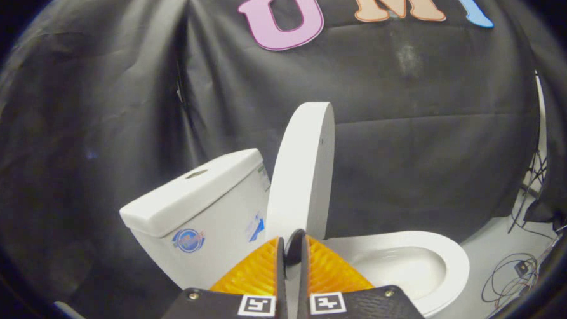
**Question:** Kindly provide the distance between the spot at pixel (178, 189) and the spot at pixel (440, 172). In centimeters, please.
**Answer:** 80.3 cm

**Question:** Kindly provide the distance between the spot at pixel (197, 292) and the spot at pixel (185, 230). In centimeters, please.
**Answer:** 22.6 cm

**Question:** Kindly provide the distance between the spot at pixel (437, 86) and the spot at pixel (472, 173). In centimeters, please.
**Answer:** 39.6 cm

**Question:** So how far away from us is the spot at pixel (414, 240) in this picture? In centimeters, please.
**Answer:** 39.9 cm

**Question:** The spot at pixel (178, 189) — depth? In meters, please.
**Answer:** 0.312 m

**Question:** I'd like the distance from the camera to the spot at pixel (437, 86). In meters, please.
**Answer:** 0.519 m

